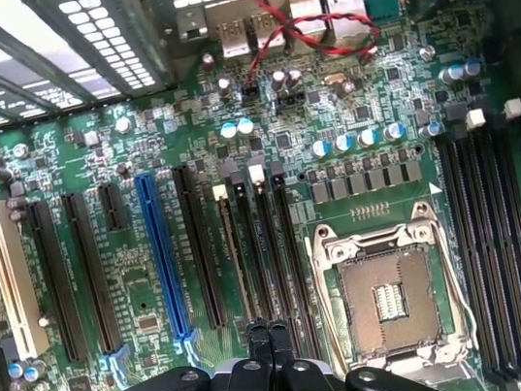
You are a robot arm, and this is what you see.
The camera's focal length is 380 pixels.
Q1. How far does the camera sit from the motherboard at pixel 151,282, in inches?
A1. 8.4 in

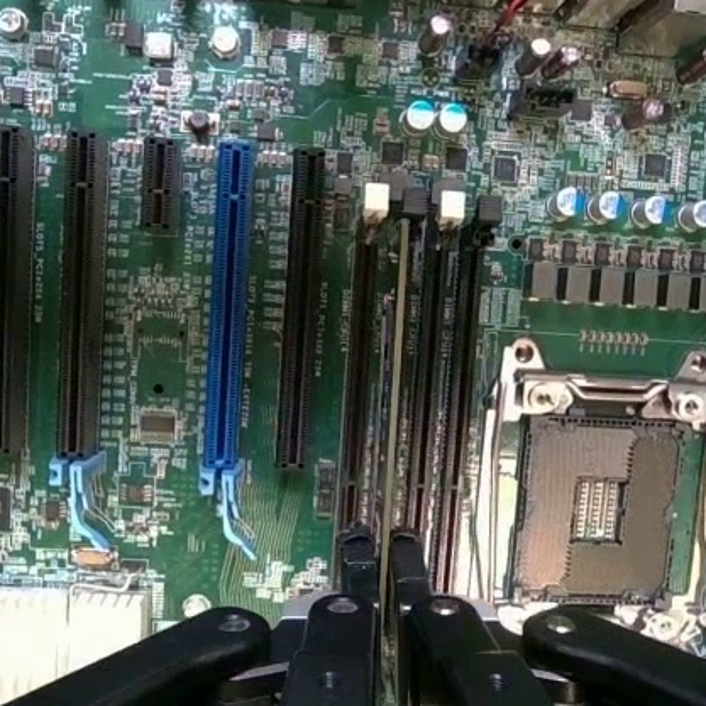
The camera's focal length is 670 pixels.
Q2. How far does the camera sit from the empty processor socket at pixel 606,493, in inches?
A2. 8.1 in

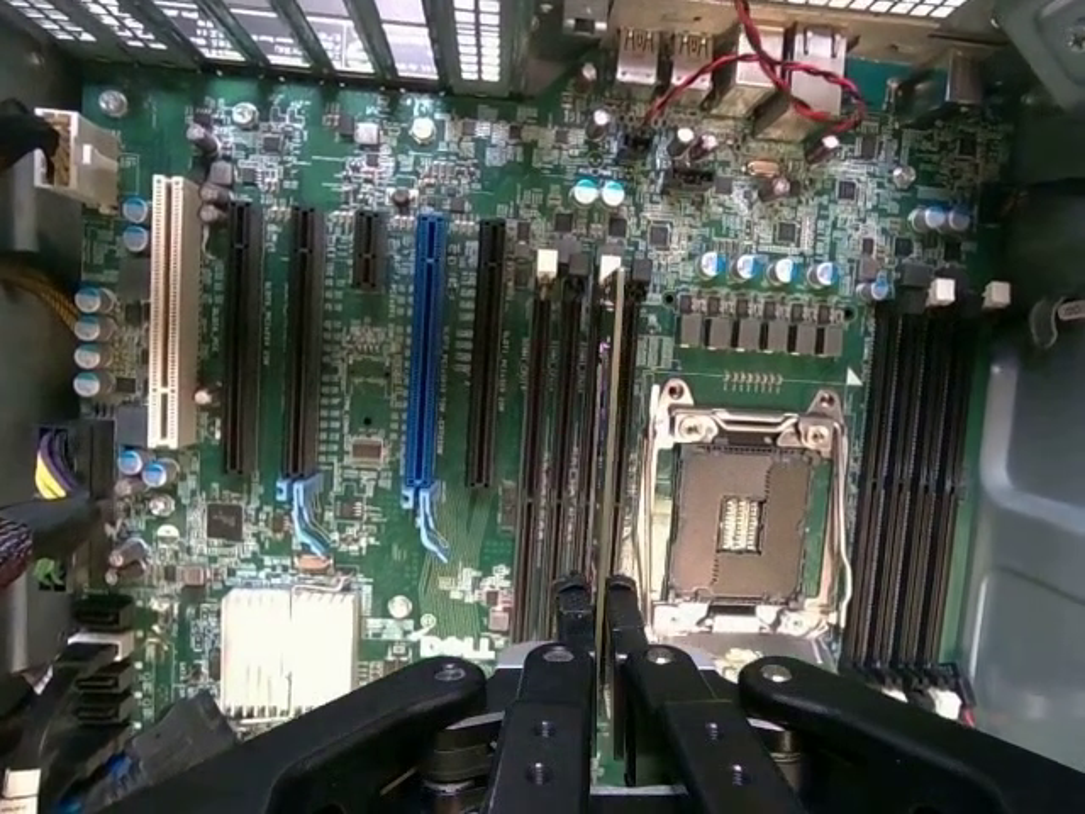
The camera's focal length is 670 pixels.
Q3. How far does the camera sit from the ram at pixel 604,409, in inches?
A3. 9.1 in

